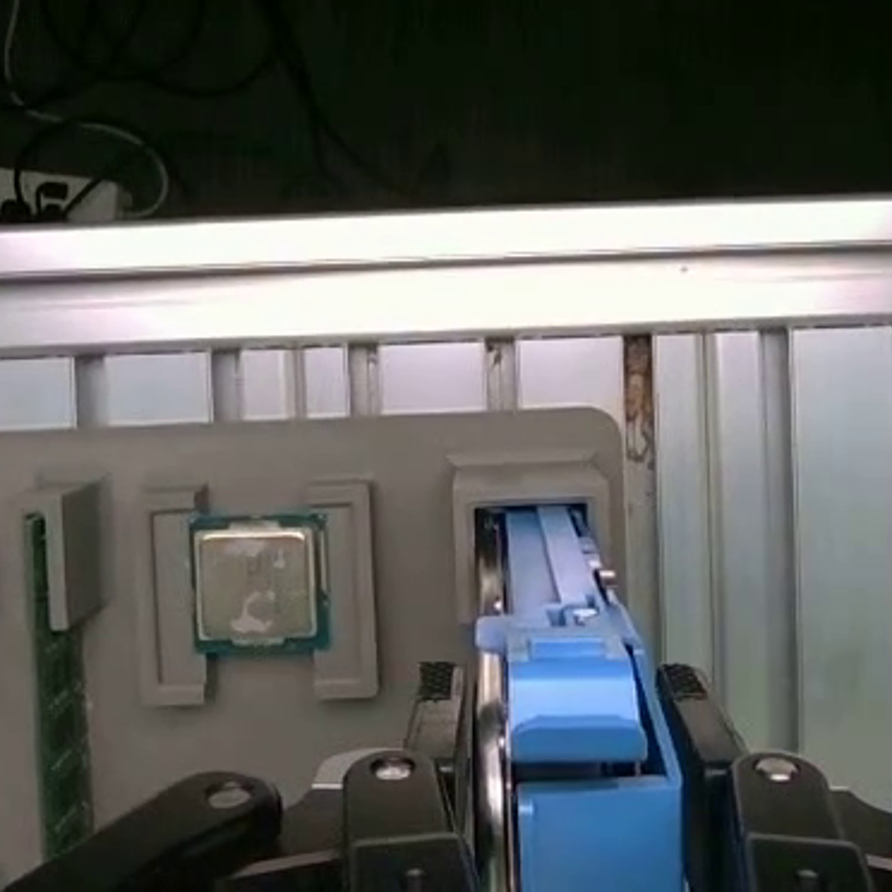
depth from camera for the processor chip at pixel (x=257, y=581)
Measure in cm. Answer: About 25.5 centimetres.
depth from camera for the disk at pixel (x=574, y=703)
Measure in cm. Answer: About 12.6 centimetres.
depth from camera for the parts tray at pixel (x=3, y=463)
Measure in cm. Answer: About 26.5 centimetres.
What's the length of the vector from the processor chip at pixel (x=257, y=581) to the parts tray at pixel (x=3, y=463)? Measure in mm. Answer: About 81 millimetres.
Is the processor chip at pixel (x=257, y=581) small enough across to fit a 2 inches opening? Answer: Yes.
